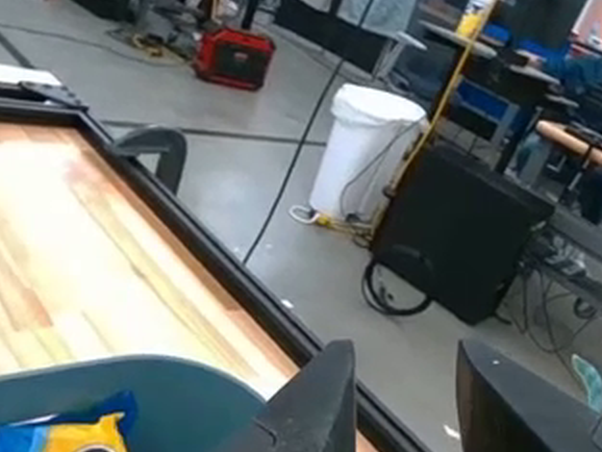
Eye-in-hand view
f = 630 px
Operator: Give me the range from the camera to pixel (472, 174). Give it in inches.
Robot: About 94.9in
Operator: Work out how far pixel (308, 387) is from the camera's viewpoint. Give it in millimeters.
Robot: About 83mm
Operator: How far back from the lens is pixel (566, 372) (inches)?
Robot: About 94.4in
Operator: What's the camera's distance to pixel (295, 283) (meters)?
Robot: About 2.303m
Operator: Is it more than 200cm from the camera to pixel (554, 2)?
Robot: Yes
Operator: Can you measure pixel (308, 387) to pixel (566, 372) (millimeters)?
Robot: About 2612mm
